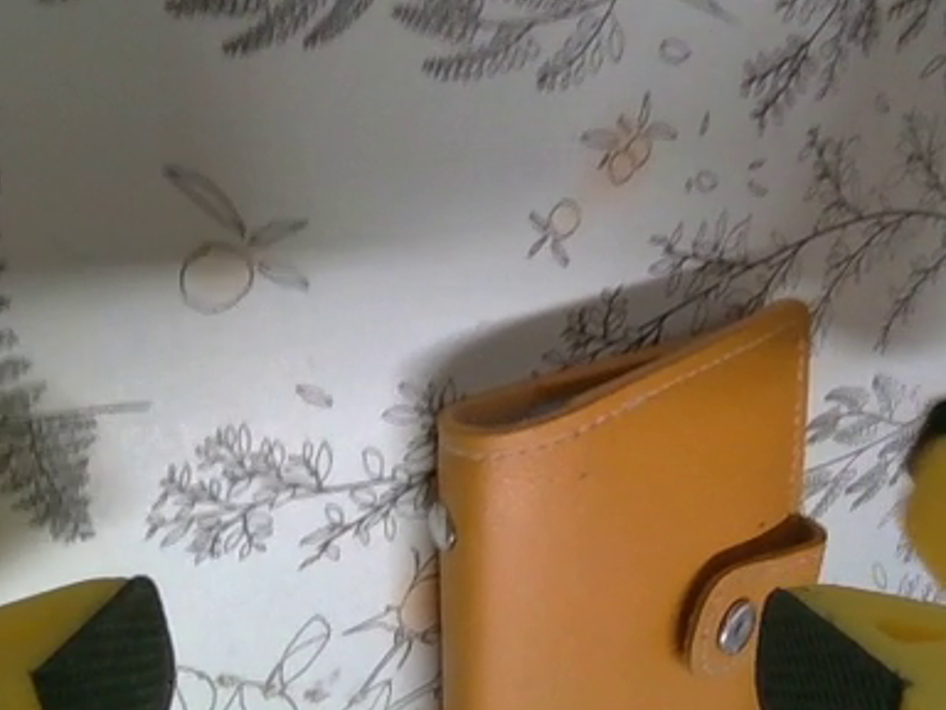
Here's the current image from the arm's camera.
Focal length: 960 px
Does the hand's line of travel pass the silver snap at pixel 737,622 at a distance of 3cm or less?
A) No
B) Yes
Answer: A) No
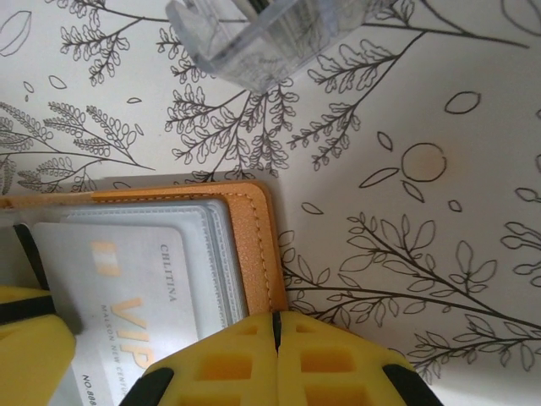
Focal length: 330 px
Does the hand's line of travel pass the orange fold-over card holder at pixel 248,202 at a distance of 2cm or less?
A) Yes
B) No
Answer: B) No
